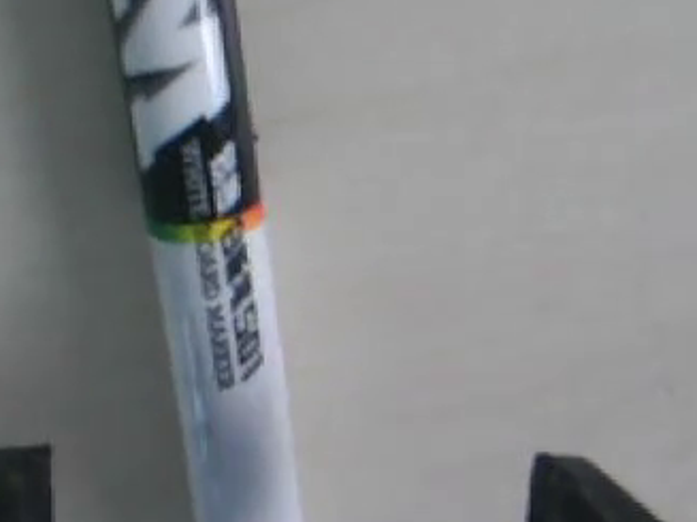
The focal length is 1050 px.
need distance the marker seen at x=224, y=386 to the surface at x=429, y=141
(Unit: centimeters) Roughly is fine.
4 centimeters.
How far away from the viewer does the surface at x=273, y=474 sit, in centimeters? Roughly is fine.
14 centimeters.
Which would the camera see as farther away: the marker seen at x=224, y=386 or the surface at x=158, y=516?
The surface at x=158, y=516.
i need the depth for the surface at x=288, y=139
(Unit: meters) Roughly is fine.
0.14 meters.
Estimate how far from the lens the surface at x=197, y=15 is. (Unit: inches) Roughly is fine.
4 inches.
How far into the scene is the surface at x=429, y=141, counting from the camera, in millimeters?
139 millimeters.
